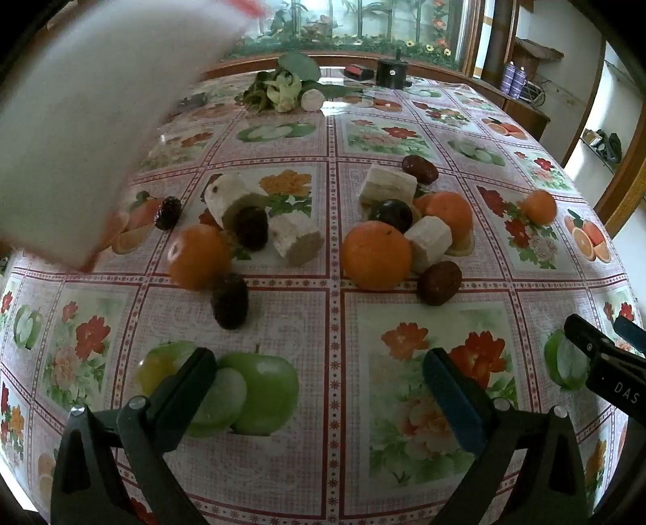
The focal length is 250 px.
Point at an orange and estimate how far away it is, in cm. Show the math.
Pixel: (375, 254)
Edge pixels: (350, 230), (401, 281)
Size in the image = √((401 - 350)² + (281 - 230)²) = 72 px
Actual size ≈ 3.5 cm
Depth = focal length · actual size / size in the image = 250 · 3.5 / 72 = 12.2 cm
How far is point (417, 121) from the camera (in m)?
0.262
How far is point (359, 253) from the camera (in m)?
0.114
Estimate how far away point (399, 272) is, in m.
0.115
